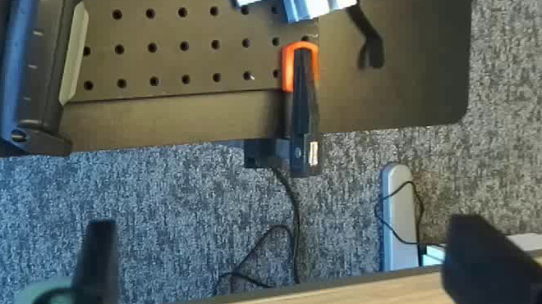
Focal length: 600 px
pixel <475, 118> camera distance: 1.6 m
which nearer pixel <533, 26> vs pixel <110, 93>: Pixel <110, 93>
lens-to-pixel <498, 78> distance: 1.6 m
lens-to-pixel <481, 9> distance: 1.5 m
